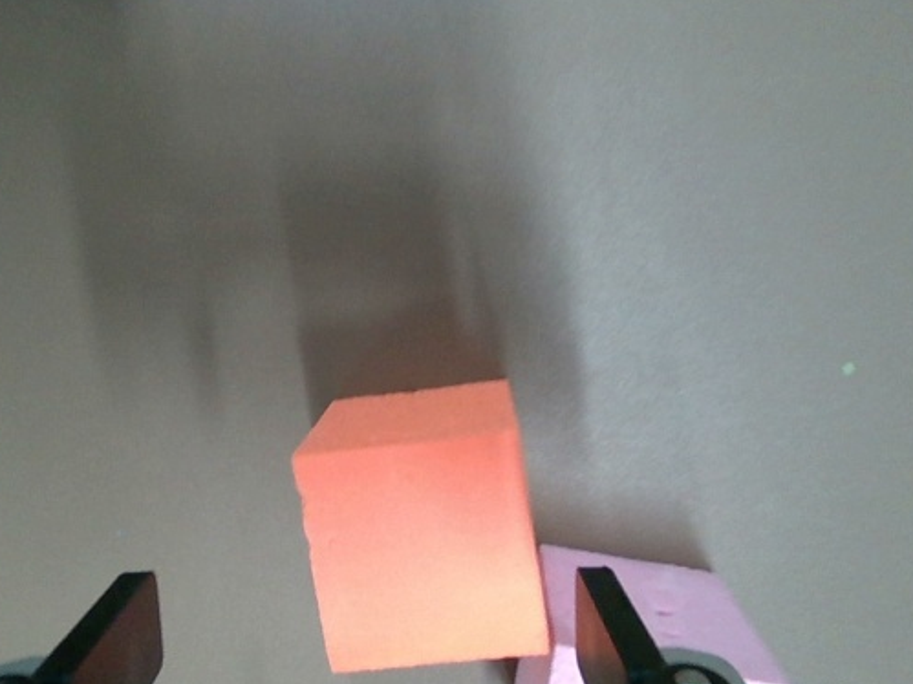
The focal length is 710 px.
From fingertips to the orange block at pixel (416, 529), what's the distance? A rough figure will do. Don't use digits.
Twenty millimetres.
how far forward must the claw go to be level with the pink block at pixel (698, 615)
A rough figure will do. Don't use digits.
Thirty-one millimetres.
Is the pink block at pixel (698, 615) higher or lower than the gripper's aim point in the wrist camera, and by what distance? A rough figure will do. Don't use digits.
Down: twenty-five millimetres.
The pink block at pixel (698, 615) on the left side of the tool?
No.
